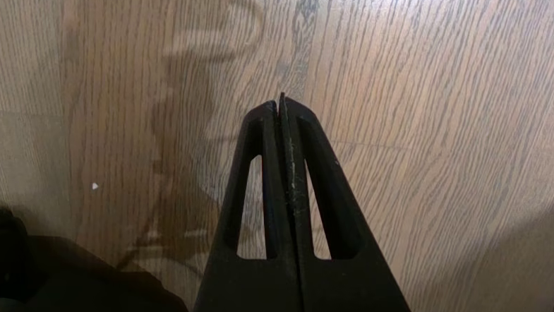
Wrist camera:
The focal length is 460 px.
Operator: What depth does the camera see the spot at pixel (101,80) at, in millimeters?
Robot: ~461 millimeters
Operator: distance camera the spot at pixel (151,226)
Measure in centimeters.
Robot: ~54.5 centimeters
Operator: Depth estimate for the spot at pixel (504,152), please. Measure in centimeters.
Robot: ~52.6 centimeters
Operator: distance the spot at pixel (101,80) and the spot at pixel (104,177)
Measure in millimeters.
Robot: ~117 millimeters
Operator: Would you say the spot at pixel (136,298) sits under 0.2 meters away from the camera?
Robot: no
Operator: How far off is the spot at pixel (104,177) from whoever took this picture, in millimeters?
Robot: ~512 millimeters
